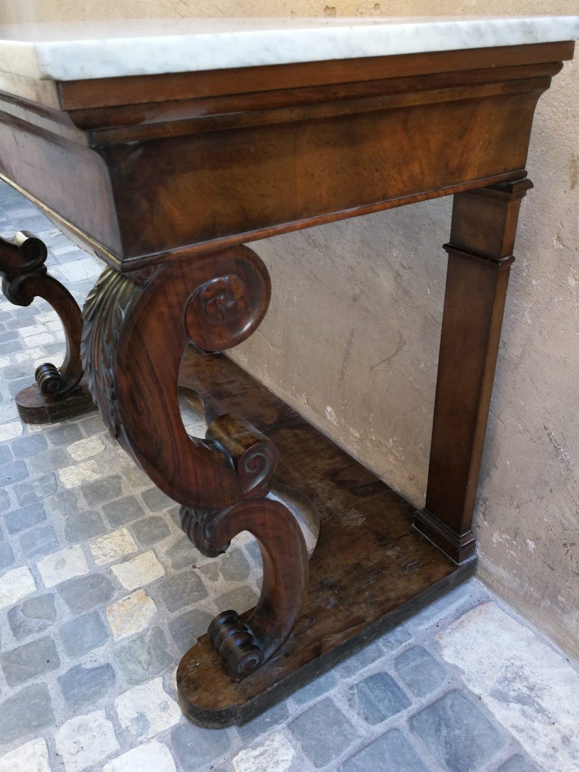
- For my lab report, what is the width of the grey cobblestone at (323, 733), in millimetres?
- About 96 mm.
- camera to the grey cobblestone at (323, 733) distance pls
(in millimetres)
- Roughly 1720 mm.
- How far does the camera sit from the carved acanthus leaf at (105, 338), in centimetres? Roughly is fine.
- Maybe 133 cm.
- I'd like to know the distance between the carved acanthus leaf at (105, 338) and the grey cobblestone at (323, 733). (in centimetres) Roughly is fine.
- Somewhere around 81 cm.
